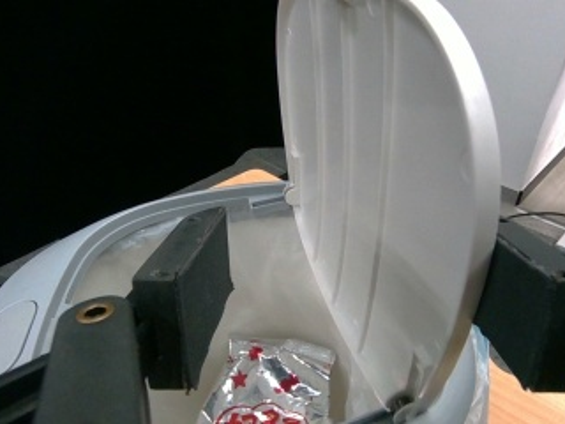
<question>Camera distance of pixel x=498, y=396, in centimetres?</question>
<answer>Maybe 37.1 cm.</answer>
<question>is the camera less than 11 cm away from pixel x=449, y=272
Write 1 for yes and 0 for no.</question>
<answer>1</answer>
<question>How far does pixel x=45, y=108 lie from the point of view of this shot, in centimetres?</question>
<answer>120.2 cm.</answer>
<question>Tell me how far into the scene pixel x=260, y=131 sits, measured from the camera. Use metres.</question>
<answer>1.800 m or so.</answer>
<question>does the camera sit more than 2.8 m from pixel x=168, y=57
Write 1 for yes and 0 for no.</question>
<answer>0</answer>
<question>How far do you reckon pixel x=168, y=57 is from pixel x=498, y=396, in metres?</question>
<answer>It's about 1.394 m.</answer>
